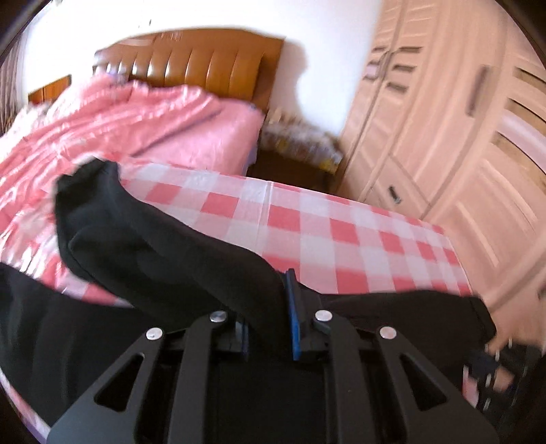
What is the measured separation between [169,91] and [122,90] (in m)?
0.33

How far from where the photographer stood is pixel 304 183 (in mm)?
1433

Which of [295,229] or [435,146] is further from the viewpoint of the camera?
[435,146]

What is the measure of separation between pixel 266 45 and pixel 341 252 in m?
1.46

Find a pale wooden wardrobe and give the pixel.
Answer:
(460,143)

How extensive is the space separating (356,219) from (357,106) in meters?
1.26

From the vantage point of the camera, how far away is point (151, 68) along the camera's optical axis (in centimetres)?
108.6

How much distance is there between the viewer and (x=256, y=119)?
1.16m

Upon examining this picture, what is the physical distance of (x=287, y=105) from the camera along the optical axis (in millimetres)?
1435

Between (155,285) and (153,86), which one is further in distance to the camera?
(153,86)

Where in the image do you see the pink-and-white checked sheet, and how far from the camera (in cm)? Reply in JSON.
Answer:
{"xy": [341, 235], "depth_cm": 36.1}

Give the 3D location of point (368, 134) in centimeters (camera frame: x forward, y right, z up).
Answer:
(108.0, 56.8, 53.0)

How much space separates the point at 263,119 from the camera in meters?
1.29

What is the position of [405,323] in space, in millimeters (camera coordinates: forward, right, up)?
(173, 142, -105)

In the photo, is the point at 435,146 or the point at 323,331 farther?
the point at 435,146

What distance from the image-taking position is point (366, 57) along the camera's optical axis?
108.0 centimetres

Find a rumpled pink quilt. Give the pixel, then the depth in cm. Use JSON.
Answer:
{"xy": [136, 126], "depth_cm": 64.1}

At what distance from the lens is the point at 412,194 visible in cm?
67.2

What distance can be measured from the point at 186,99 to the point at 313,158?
2.801 ft

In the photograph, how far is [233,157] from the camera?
2.468ft
